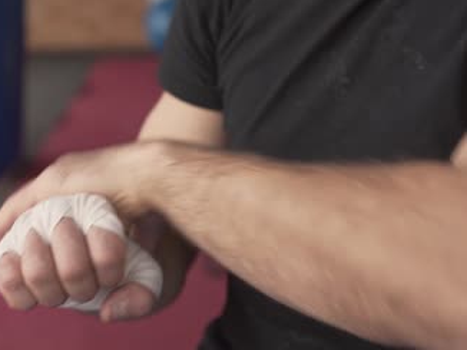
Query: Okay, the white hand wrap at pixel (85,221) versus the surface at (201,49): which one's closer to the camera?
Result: The white hand wrap at pixel (85,221).
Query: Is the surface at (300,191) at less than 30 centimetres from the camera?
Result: No.
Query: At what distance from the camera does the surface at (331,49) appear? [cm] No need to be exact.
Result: 79 centimetres.
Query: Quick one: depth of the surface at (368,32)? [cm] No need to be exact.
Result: 77 centimetres.
